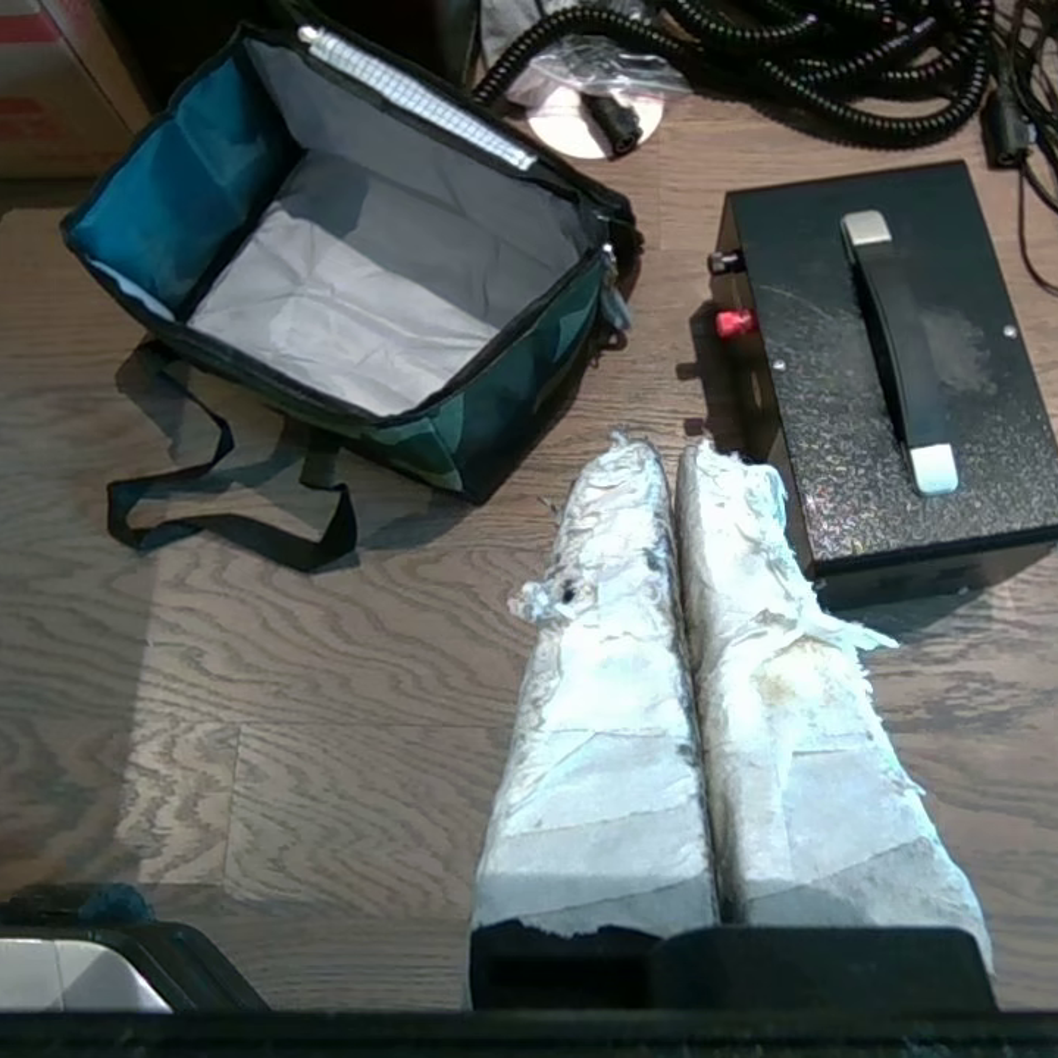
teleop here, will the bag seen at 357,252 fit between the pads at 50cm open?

yep

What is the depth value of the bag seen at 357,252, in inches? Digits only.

29.9

